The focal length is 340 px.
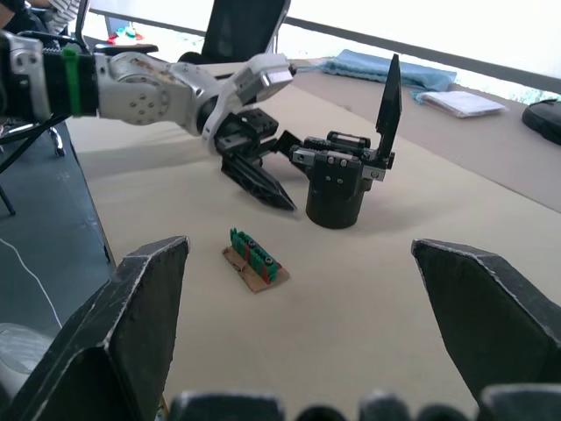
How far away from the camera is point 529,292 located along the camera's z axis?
0.07 metres

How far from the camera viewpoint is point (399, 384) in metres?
0.18

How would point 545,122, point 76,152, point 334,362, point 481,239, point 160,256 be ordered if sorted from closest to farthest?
point 160,256
point 334,362
point 481,239
point 76,152
point 545,122

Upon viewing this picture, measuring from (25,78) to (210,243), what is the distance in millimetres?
209

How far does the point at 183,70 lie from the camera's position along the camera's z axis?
349 mm

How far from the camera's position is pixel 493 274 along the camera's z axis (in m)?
0.07

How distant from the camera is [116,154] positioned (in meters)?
0.38

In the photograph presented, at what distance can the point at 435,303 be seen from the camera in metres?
0.09

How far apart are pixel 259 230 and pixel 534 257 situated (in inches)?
8.89

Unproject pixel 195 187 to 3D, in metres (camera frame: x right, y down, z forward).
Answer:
(-0.085, -0.020, 0.334)

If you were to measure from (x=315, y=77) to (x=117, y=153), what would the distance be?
0.48 m

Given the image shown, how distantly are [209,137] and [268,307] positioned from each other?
18.2cm

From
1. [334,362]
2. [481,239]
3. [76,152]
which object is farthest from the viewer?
[76,152]

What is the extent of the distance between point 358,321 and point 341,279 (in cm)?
3.7

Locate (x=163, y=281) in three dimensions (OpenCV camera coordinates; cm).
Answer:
(-2.8, 1.7, 8.1)

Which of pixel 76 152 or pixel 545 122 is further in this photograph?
pixel 545 122

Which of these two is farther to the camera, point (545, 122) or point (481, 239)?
point (545, 122)

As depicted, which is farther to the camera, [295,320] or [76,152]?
[76,152]

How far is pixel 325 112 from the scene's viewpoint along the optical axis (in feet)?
1.79

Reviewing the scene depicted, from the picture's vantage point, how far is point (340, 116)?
21.04 inches

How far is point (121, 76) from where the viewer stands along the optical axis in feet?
1.02

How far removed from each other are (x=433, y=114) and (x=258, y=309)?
0.51 meters

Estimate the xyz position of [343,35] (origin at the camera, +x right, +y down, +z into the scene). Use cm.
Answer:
(20.6, -59.8, 119.0)
